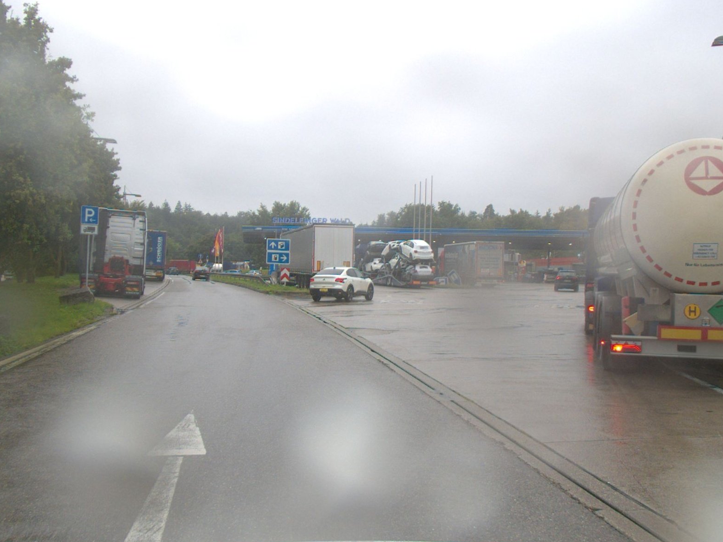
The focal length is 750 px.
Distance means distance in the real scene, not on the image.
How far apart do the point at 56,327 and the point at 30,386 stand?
813 cm

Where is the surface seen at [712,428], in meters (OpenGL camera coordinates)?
(3.49, -1.50, -7.56)

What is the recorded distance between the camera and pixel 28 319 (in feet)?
59.5

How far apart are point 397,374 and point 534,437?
4106 millimetres

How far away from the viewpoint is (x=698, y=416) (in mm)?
8114

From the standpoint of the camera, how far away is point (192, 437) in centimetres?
676

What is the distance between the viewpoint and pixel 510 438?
7060 millimetres

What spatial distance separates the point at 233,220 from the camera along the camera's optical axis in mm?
47065

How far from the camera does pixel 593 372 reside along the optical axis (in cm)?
1023

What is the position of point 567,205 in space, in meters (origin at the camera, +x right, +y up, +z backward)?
(2.90, 0.89, -10.64)

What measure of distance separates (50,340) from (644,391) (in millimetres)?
11186

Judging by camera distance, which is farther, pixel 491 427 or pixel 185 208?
pixel 185 208

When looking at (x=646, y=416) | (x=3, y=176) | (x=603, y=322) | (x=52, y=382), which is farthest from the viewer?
(x=3, y=176)

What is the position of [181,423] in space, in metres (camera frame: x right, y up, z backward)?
(-1.74, -1.41, -7.20)

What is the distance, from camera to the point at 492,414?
26.2ft

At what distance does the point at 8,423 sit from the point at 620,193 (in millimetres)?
7964

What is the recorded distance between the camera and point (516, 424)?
752 centimetres

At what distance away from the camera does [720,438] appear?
7070 millimetres

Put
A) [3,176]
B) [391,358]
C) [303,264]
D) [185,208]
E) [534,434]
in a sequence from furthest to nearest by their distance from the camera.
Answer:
[185,208]
[303,264]
[3,176]
[391,358]
[534,434]

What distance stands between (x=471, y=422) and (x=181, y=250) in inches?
2227

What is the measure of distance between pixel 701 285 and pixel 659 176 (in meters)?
1.51

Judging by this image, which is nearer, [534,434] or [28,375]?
[534,434]

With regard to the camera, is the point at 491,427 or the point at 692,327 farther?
the point at 692,327
